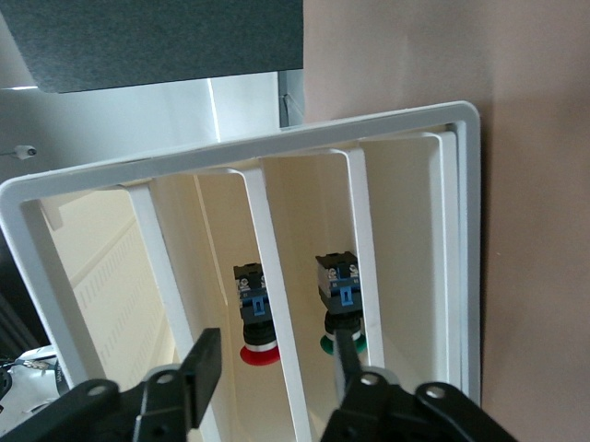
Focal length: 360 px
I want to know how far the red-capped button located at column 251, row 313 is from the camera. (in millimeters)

278

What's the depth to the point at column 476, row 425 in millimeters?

92

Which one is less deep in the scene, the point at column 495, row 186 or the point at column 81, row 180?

point at column 81, row 180

